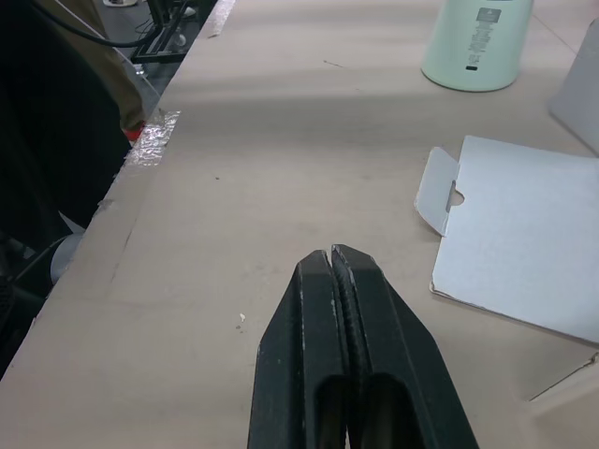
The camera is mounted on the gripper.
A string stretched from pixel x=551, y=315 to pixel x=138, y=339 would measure 19 centimetres.
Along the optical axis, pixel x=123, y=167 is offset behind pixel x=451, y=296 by 9 centimetres.
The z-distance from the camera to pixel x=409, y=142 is 27 centimetres.
